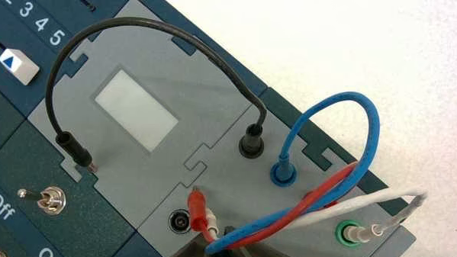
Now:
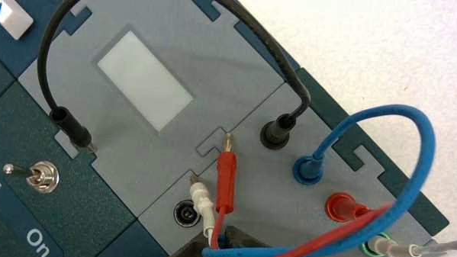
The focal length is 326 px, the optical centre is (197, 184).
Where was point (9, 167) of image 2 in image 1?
[22, 191]
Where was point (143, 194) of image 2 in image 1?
[140, 207]
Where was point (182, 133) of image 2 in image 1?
[171, 151]
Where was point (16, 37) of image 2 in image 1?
[25, 83]
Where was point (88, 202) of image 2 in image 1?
[93, 219]
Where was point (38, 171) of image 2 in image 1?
[48, 195]
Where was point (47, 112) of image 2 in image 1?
[54, 140]
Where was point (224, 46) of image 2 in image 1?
[201, 75]
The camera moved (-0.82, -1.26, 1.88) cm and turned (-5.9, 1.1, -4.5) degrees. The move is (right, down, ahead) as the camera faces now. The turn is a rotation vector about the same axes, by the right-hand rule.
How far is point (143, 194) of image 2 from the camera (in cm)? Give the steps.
In image 1: (140, 207)
Lens distortion: small
Corrected for the turn = (140, 207) rotated by (5.9, -1.1, 4.5) degrees = (133, 169)
Shift in y = 169 - 194 = -25 px
Pixels from centre = 169 - 184 = -15 px
Depth = (focal length · move down - pixels from centre · move ahead) / shift = (326 · (-1.26) - (-15) · 1.88) / (-25) = (-410.76 - (-28.2)) / (-25) = -382.56 / (-25) = 15.3 cm
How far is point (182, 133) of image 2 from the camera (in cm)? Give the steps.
In image 1: (171, 151)
Lens distortion: small
Corrected for the turn = (171, 151) rotated by (5.9, -1.1, 4.5) degrees = (168, 114)
Shift in y = 114 - 133 = -19 px
Pixels from centre = 114 - 184 = -70 px
Depth = (focal length · move down - pixels from centre · move ahead) / shift = (326 · (-1.26) - (-70) · 1.88) / (-19) = (-410.76 - (-131.6)) / (-19) = -279.16 / (-19) = 14.7 cm
